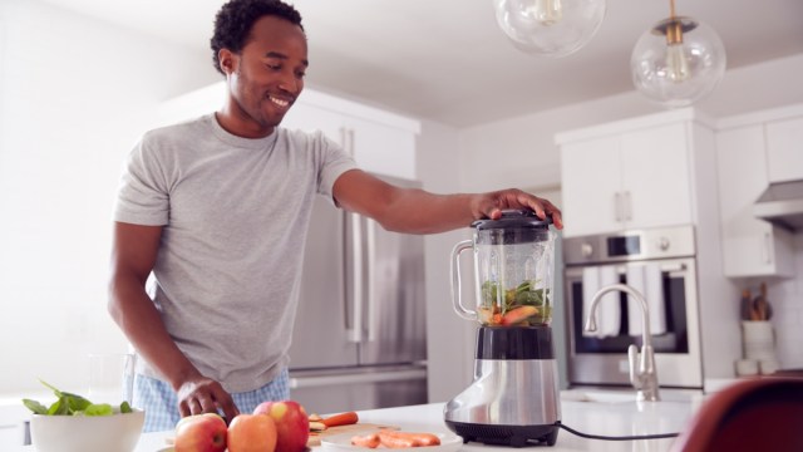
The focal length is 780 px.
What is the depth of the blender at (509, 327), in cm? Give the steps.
Opposite edges: (505, 210), (505, 445)
Actual size: about 36.7 cm
Size in pixels = 445 - 210 = 235 px
Distance from the camera = focal length * actual size / size in pixels = 780 * 36.7 / 235 = 121.8 cm
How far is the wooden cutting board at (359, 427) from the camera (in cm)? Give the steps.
Opposite edges: (308, 437), (399, 428)
Actual size: about 14.9 cm
Size in pixels = sqrt((399 - 308)^2 + (437 - 428)^2) = 91 px
Distance from the camera = focal length * actual size / size in pixels = 780 * 14.9 / 91 = 127.7 cm
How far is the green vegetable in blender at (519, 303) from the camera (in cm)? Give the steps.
Opposite edges: (479, 305), (551, 303)
Actual size: about 11.5 cm
Size in pixels = sqrt((551 - 479)^2 + (305 - 303)^2) = 72 px
Distance from the camera = focal length * actual size / size in pixels = 780 * 11.5 / 72 = 124.6 cm
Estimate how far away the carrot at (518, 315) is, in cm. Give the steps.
Opposite edges: (502, 321), (538, 309)
Actual size: about 5.9 cm
Size in pixels = sqrt((538 - 502)^2 + (321 - 309)^2) = 38 px
Distance from the camera = focal length * actual size / size in pixels = 780 * 5.9 / 38 = 121.1 cm
